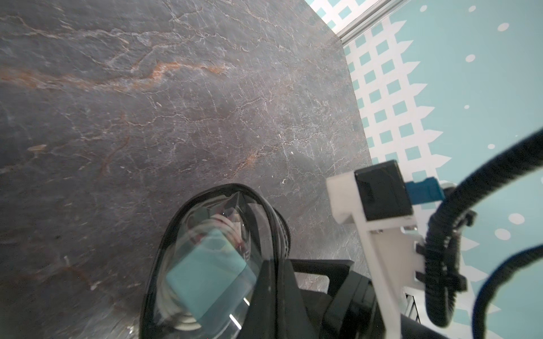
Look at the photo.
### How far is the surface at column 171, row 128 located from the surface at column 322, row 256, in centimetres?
24.1 centimetres

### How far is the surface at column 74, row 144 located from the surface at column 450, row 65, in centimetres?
67.1 centimetres

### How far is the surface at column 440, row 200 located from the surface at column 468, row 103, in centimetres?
49.4 centimetres

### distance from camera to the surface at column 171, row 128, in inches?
6.3 inches

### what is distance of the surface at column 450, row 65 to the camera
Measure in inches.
17.7 inches

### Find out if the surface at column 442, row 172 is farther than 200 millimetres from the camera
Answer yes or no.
yes

